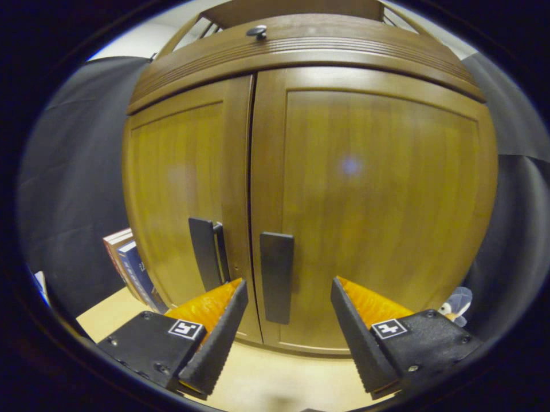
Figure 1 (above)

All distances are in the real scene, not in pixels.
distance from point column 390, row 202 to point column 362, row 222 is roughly 3.4 cm
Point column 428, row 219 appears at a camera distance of 13.0 cm.
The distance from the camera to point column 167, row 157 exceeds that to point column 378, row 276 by 4.6 cm.
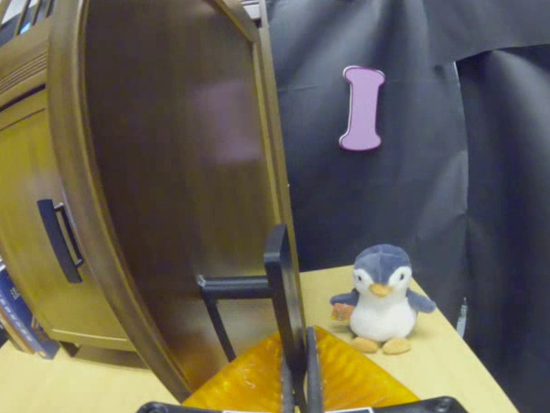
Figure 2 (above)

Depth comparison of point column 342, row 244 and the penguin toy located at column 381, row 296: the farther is point column 342, row 244.
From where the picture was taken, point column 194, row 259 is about 14.6 cm away.
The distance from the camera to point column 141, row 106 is 10.8 cm.
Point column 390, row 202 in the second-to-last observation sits 14.1 cm from the camera.
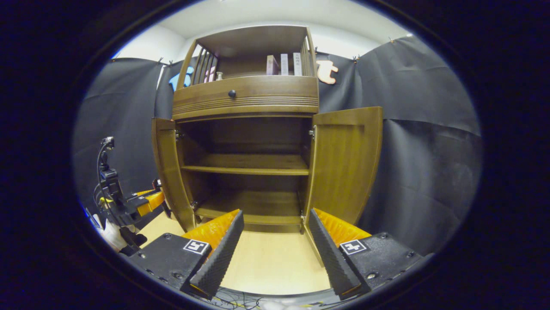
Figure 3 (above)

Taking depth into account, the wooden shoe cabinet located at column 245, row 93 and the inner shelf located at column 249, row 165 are 31.7 cm apart.
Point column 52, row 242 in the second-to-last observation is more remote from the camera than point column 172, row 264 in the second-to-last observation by 19.8 cm.
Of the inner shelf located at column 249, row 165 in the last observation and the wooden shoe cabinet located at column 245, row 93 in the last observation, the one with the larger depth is the inner shelf.
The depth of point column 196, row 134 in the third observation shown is 60.0 cm.
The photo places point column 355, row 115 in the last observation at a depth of 21.0 cm.
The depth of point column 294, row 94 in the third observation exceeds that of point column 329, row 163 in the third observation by 6.3 cm.
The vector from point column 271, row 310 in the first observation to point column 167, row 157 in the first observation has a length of 25.9 cm.
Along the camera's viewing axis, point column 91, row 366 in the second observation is 46.4 cm out.
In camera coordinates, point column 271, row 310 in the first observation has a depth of 18.8 cm.
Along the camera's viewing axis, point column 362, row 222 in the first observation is 15.5 cm out.
